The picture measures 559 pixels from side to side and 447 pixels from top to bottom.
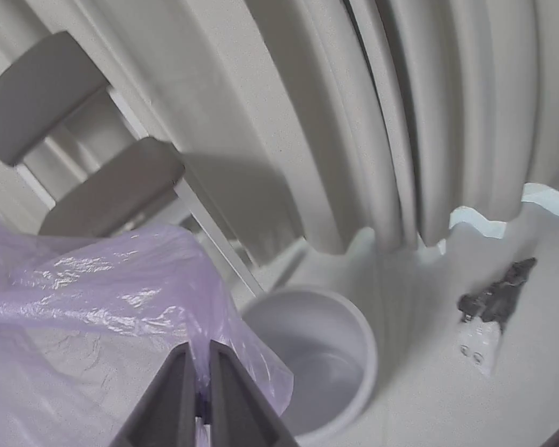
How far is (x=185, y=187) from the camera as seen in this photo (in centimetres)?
43.9

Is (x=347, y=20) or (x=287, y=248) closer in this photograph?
(x=347, y=20)

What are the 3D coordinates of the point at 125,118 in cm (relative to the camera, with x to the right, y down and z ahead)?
(-42.8, -30.4, 66.9)

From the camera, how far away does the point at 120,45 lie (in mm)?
350

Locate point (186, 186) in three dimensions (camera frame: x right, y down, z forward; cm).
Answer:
(-15.4, -6.2, 43.9)

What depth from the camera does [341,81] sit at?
39.8 centimetres

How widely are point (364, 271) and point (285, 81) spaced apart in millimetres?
472

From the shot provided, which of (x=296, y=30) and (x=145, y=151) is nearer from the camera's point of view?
(x=296, y=30)

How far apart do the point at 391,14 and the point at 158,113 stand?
0.41 meters

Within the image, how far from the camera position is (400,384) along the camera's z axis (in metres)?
0.49

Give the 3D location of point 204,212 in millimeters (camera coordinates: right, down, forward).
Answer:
(-133, -19, 484)

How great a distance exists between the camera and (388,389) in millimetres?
491

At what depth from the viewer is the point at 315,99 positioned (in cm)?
46.5

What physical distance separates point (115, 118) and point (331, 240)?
26.24 inches

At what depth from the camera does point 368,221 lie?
2.332 ft

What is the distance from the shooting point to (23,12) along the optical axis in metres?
0.38

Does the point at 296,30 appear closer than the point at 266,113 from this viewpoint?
Yes

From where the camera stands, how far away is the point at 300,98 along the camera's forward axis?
1.450 ft

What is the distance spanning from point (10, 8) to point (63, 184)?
0.57 metres

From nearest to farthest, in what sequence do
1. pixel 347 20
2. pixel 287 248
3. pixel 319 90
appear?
pixel 347 20
pixel 319 90
pixel 287 248

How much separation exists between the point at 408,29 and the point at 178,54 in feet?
1.21

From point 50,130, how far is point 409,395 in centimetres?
99.1

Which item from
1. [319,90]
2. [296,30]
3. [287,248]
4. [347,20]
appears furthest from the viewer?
[287,248]
